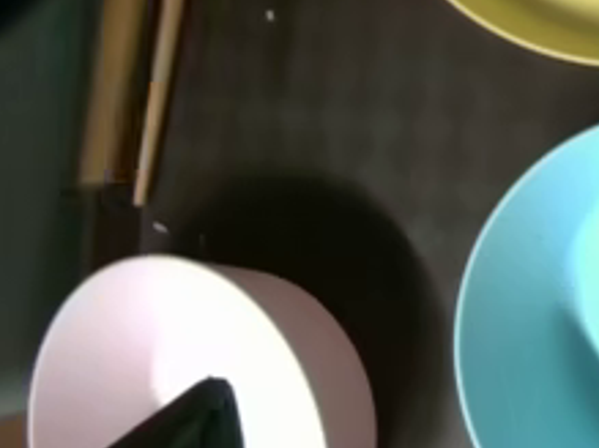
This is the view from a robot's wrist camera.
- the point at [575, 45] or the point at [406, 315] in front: point at [575, 45]
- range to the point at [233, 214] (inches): 12.8
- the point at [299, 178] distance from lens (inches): 12.1
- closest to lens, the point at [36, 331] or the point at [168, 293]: point at [168, 293]
